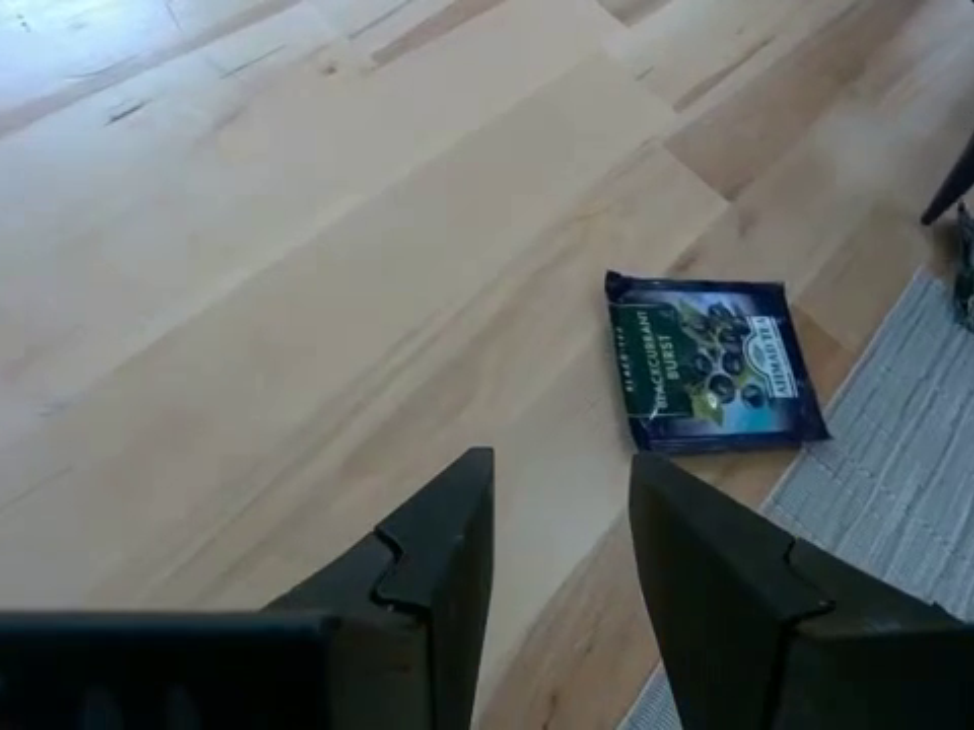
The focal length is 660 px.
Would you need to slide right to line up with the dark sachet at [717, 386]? yes
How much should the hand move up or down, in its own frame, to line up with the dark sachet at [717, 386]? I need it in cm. down 2.6 cm
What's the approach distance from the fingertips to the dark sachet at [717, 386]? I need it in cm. 11.3 cm
